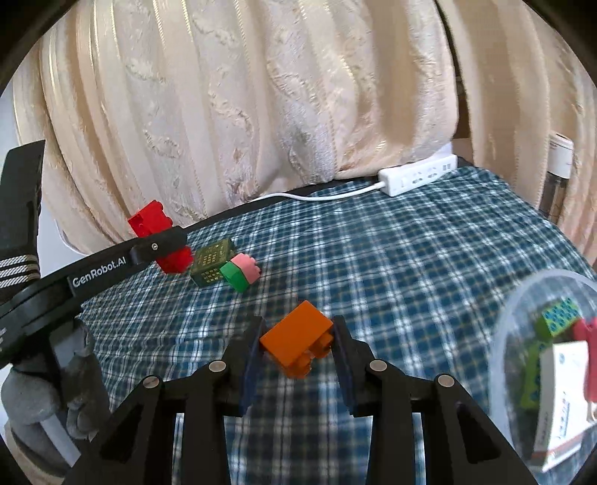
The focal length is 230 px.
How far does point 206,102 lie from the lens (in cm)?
34.8

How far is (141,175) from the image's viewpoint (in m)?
0.424

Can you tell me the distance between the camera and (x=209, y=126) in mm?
386

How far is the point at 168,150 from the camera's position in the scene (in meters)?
0.400

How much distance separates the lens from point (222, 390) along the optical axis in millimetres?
67

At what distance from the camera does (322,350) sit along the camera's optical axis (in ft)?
0.340

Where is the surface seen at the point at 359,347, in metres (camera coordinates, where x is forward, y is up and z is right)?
(0.088, -0.035, 0.024)

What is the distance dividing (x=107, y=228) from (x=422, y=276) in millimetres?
766

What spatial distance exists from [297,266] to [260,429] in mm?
207

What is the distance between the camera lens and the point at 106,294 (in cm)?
44.7

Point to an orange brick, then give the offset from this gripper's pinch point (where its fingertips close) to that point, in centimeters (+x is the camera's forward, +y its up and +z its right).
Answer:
[297, 338], offset (-2.8, 0.2, -0.2)

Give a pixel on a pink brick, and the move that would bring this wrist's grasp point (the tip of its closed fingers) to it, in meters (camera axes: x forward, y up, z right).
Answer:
(248, 267), offset (0.170, 0.031, -0.069)

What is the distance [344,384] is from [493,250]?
27.2cm

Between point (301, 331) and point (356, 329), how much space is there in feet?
0.415

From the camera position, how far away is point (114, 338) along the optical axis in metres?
0.308

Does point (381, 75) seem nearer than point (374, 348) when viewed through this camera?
No

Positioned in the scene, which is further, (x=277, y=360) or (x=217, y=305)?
(x=217, y=305)

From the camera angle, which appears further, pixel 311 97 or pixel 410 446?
pixel 311 97

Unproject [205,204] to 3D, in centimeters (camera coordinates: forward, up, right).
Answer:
(51.8, 14.3, -23.1)
